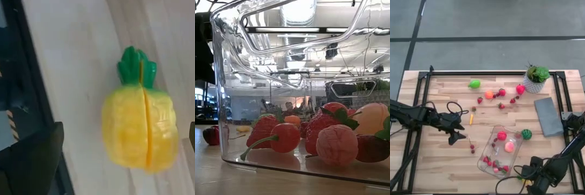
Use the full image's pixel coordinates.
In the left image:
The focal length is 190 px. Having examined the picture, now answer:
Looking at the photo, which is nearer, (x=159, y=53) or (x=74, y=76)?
(x=159, y=53)

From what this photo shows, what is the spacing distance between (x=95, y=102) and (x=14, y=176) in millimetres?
95

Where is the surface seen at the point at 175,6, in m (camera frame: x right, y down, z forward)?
(0.056, -0.065, 0.129)

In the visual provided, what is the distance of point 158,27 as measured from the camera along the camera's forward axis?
13.3 centimetres

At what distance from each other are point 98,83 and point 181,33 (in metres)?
0.071

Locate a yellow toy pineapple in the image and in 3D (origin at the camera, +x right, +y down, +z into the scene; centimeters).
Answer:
(139, 131), at (2.5, 2.0, 11.0)

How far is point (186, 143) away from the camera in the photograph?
0.134m

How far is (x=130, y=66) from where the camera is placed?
13.2 cm

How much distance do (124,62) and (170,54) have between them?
0.034 metres

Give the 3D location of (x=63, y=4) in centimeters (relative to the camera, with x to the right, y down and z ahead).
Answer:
(-2.7, -7.5, 15.3)

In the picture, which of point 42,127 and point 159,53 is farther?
point 42,127

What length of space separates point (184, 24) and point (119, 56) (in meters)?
0.052

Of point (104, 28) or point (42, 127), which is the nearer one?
point (104, 28)

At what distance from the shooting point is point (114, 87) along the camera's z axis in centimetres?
14.6

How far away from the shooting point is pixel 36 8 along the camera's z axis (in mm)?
161

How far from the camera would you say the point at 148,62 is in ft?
0.426

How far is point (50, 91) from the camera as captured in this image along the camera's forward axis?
0.163 m

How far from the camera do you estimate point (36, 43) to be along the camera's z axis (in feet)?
0.535
